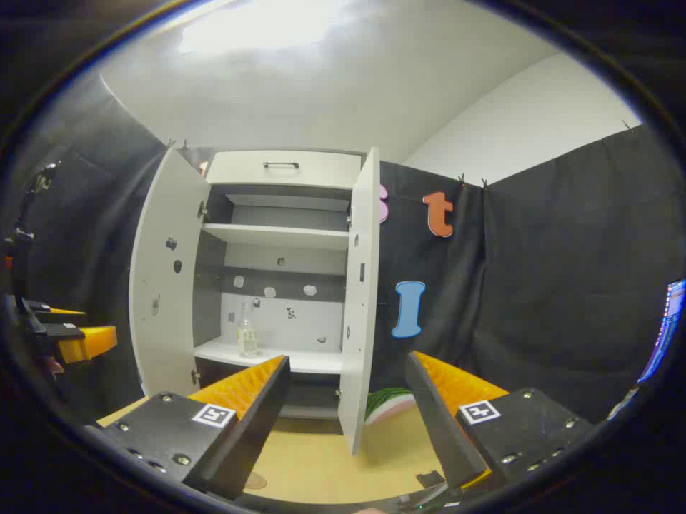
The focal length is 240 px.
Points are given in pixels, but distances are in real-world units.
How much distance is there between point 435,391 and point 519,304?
113.7cm

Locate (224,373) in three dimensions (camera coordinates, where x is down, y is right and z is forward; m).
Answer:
(0.528, -0.478, 0.720)

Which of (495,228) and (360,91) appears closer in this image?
(495,228)

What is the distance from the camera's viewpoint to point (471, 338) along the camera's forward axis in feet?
3.51

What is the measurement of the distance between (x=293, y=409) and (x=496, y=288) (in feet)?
3.81

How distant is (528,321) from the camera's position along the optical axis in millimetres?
781

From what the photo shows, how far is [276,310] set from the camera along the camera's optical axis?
2.717ft

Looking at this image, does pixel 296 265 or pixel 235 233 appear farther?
pixel 296 265

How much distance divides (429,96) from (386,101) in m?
0.43

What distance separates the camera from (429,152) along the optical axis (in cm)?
207.4

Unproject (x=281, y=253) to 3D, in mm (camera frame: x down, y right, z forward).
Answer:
(-15, -239, 861)

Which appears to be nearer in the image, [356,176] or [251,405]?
[251,405]

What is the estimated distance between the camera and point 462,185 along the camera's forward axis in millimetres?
1239

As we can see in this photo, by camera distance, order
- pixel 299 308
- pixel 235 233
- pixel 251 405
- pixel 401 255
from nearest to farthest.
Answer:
1. pixel 251 405
2. pixel 235 233
3. pixel 299 308
4. pixel 401 255

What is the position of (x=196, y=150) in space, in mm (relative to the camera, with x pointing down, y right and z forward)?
(-641, -770, 897)

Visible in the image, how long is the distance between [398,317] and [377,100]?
212.2 centimetres

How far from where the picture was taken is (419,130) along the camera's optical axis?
204.0cm

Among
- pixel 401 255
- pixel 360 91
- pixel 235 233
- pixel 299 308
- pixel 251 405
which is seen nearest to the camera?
pixel 251 405

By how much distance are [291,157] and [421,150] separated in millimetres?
2125

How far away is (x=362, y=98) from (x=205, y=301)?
87.52 inches

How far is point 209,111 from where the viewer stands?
1.60 metres

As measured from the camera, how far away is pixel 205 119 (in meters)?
1.71

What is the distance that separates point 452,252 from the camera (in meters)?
1.13
